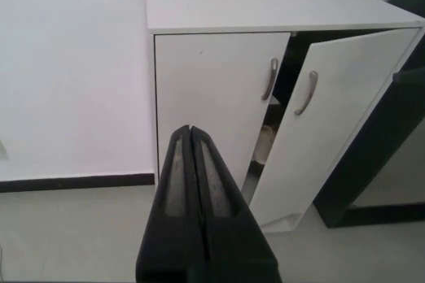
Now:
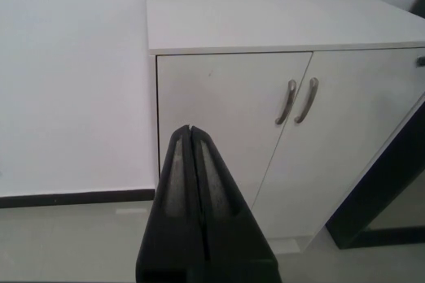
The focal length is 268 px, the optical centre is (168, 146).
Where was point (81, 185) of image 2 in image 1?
[84, 170]
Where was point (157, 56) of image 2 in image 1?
[155, 35]
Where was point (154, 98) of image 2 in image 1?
[152, 74]
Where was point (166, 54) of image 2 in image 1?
[163, 33]
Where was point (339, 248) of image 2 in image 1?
[328, 227]
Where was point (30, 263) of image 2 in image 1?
[37, 242]
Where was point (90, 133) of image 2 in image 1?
[94, 118]
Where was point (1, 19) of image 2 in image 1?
[13, 9]
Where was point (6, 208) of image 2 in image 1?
[13, 192]
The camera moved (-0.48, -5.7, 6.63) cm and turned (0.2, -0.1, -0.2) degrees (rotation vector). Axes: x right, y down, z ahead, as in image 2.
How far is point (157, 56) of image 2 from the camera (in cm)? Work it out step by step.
Same point in image 1: (155, 35)
Lens distortion: small
With the camera's turn undone = (155, 35) rotated by (-0.2, 0.1, 0.2) degrees = (156, 36)
Shift in y = 36 − 56 = -20 px
Pixels from centre = 36 − 146 = -110 px
Depth = (focal length × move down − pixels from centre × move ahead) ÷ shift = (268 × (-5.7) − (-110) × 6.63) ÷ (-20) = (-1527.6 − (-729.3)) ÷ (-20) = -798.3 ÷ (-20) = 39.9 cm
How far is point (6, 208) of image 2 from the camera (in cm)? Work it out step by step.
Same point in image 1: (13, 192)
Lens distortion: small
With the camera's turn undone = (13, 192) rotated by (-0.2, 0.1, 0.2) degrees = (13, 192)
Shift in y = 192 − 208 = -16 px
Pixels from centre = 192 − 146 = 46 px
Depth = (focal length × move down − pixels from centre × move ahead) ÷ shift = (268 × (-5.7) − 46 × 6.63) ÷ (-16) = (-1527.6 − 304.98) ÷ (-16) = -1832.58 ÷ (-16) = 114.5 cm
